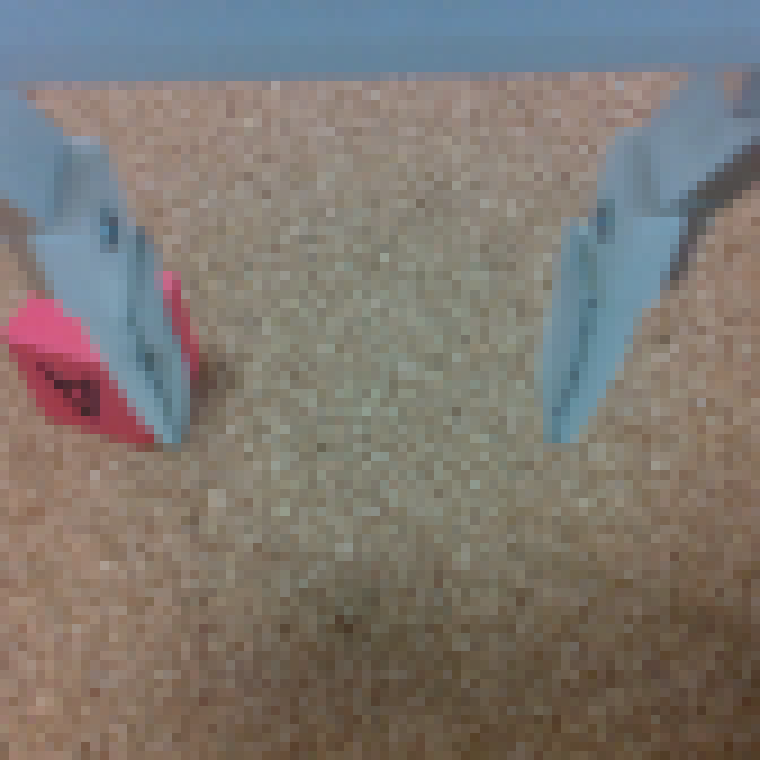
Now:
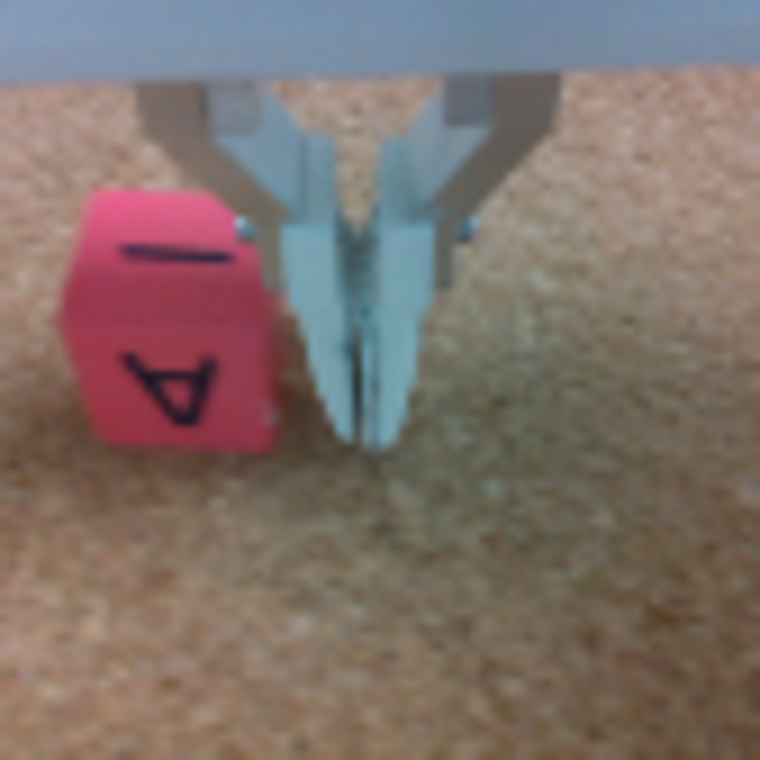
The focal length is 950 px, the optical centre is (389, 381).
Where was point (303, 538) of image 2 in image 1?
[138, 512]
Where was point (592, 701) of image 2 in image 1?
[271, 673]
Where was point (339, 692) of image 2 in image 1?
[109, 620]
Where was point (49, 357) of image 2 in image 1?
hidden
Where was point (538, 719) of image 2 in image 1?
[227, 674]
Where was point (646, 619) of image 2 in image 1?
[340, 630]
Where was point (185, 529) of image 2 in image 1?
[67, 487]
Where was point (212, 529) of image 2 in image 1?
[83, 492]
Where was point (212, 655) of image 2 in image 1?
[43, 574]
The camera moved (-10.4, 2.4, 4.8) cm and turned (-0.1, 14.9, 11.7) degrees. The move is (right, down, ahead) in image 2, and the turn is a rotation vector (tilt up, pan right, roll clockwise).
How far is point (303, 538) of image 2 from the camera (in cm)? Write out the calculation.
Match in image 1: (138, 512)
Lens distortion: small
Corrected for the turn = (138, 512) rotated by (0.1, -14.9, -11.7) degrees = (-114, 605)
Shift in x = -114 − 303 = -417 px
Pixels from centre = -114 − 389 = -503 px
Depth = (focal length × move right − pixels from centre × move ahead) / shift = (950 × (-10.4) − (-503) × 4.8) / (-417) = (-9880 − (-2414.4)) / (-417) = -7465.6 / (-417) = 17.9 cm
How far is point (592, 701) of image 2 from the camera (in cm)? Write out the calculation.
Match in image 1: (271, 673)
Lens distortion: small
Corrected for the turn = (271, 673) rotated by (0.1, -14.9, -11.7) degrees = (75, 734)
Shift in x = 75 − 592 = -517 px
Pixels from centre = 75 − 389 = -314 px
Depth = (focal length × move right − pixels from centre × move ahead) / shift = (950 × (-10.4) − (-314) × 4.8) / (-517) = (-9880 − (-1507.2)) / (-517) = -8372.8 / (-517) = 16.2 cm
